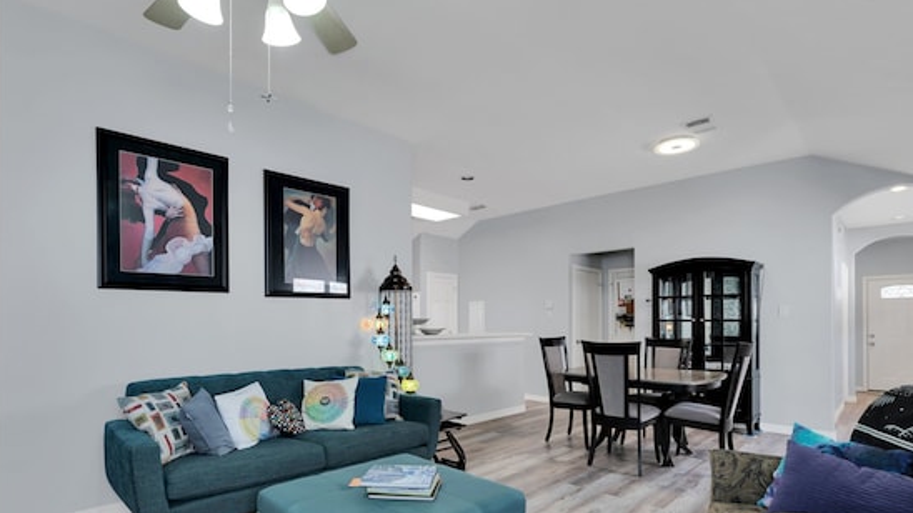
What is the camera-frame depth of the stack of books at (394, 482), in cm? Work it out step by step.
Edge pixels: (349, 482), (440, 482)
Real span across the view ≈ 36.1 cm
Span in the image = 440 - 349 = 91 px
Focal length ≈ 480 px
Depth = focal length × real span / span in the image = 480 × 36.1 / 91 = 190.4 cm
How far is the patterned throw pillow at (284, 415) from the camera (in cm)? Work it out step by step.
Edge pixels: (268, 417), (303, 418)
Real span across the view ≈ 21.4 cm
Span in the image = √((303 - 268)² + (418 - 417)²) = 35 px
Depth = focal length × real span / span in the image = 480 × 21.4 / 35 = 293.5 cm
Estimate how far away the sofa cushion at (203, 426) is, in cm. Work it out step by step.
Edge pixels: (194, 393), (223, 455)
Real span across the view ≈ 36.2 cm
Span in the image = √((223 - 194)² + (455 - 393)²) = 68 px
Depth = focal length × real span / span in the image = 480 × 36.2 / 68 = 255.5 cm
